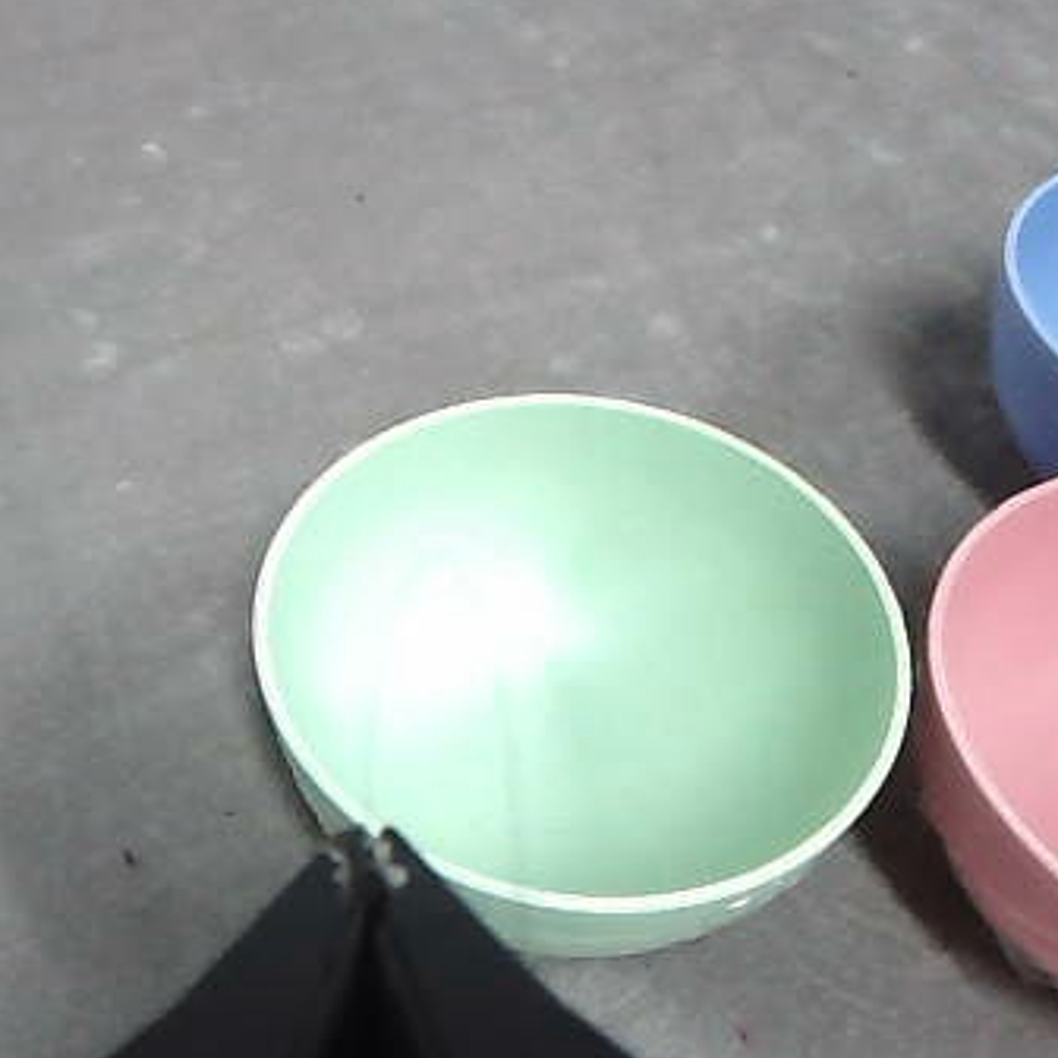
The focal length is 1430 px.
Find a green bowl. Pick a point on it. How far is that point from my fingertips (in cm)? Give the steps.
Where the fingertips would meet: at (366, 876), depth ≈ 13.3 cm
Green bowl: at (571, 640), depth ≈ 40.4 cm
Ahead = object depth - fingertip depth = 40.4 - 13.3 = 27.1 cm
Right of the fingertips ≈ 5.8 cm
Down from the fingertips ≈ -1.2 cm
Total distance = sqrt(ahead^2 + right^2 + down^2) = sqrt(27.1^2 + 5.8^2 + (-1.2)^2) = 27.7 cm
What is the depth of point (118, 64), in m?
0.629
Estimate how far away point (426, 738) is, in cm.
39.0
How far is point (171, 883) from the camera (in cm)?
37.3
